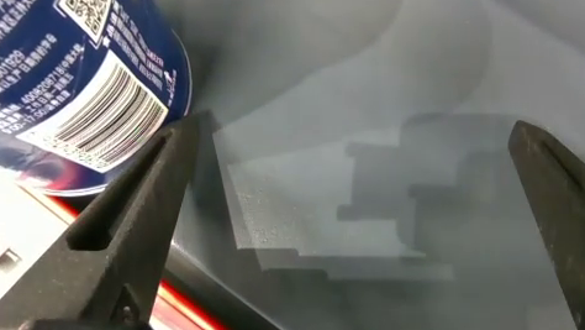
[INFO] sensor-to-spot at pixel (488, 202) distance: 13 centimetres
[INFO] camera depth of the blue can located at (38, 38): 8 centimetres
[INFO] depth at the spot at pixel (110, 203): 9 centimetres
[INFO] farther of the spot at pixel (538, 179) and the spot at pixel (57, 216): the spot at pixel (57, 216)
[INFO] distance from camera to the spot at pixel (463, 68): 14 centimetres
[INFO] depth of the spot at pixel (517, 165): 11 centimetres
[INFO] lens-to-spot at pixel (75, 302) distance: 7 centimetres
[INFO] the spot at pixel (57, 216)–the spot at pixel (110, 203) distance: 6 centimetres
